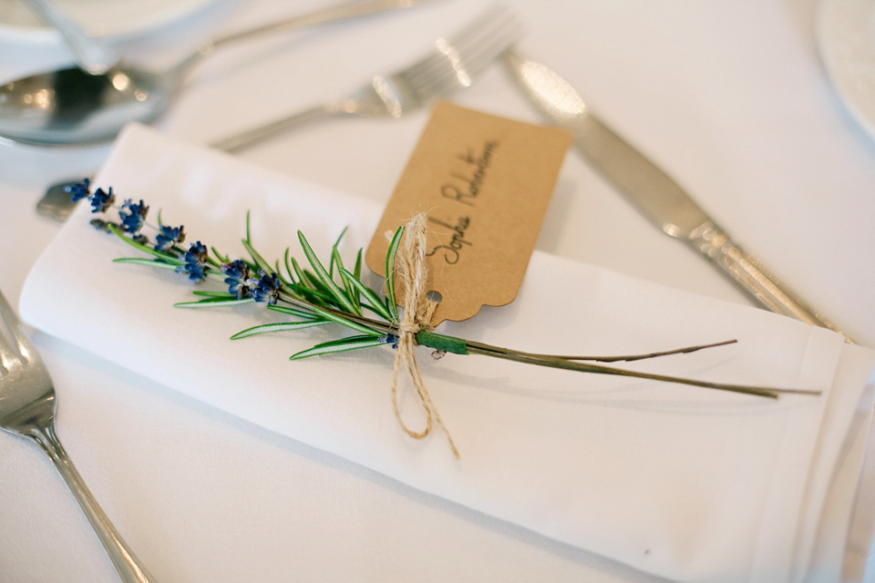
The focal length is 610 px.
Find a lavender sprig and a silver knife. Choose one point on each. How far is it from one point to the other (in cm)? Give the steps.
Lavender sprig: pixel (331, 299), depth ≈ 14.9 cm
Silver knife: pixel (654, 190), depth ≈ 18.3 cm
Difference across the image ≈ 9.6 cm
Depth difference = 18.3 - 14.9 = 3.4 cm
Straight-line distance = sqrt(difference across the image^2 + depth difference^2) = sqrt(9.6^2 + 3.4^2) = 10.2 cm
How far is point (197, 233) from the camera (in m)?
0.17
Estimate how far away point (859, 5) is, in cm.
18.9
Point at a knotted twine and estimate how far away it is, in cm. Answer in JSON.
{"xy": [414, 325], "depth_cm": 13.7}
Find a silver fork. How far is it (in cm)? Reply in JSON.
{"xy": [375, 90], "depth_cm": 21.1}
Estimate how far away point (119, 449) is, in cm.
15.1
